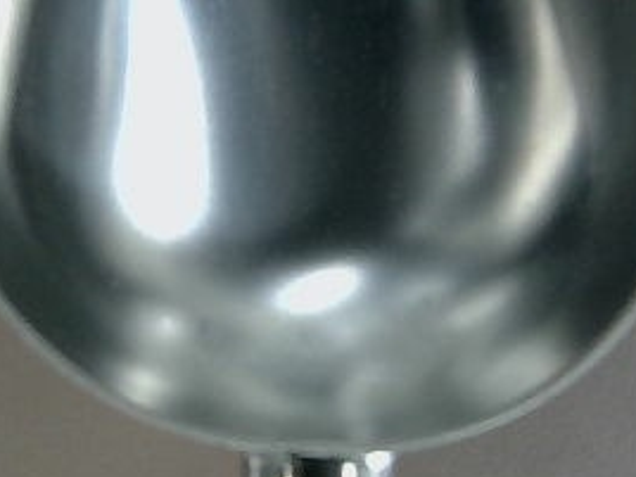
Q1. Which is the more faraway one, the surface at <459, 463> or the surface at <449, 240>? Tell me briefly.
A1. The surface at <459, 463> is the farther one.

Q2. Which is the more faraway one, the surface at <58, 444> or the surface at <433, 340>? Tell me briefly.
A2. The surface at <58, 444> is the farther one.

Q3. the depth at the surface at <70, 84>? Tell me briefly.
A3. Somewhere near 0.121 m.

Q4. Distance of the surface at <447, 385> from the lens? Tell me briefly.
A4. Close to 0.119 m.

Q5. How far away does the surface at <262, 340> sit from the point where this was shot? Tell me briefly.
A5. I'd say 0.114 m.

